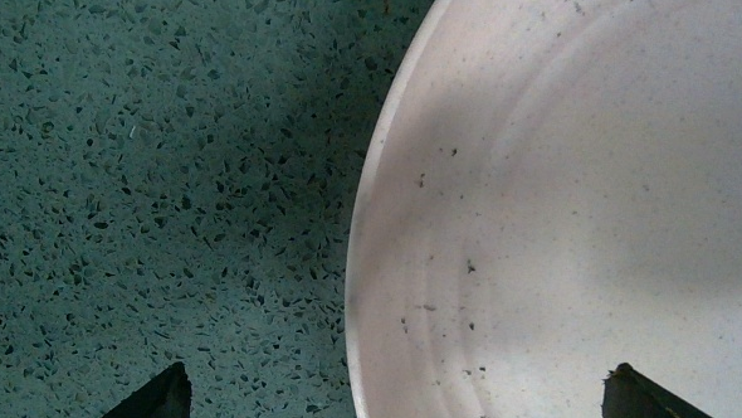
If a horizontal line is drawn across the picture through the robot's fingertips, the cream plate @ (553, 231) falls above it.
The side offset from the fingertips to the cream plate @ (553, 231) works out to 1.8 inches to the right.
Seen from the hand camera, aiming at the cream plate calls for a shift up.
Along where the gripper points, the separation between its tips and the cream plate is 1.7 inches.
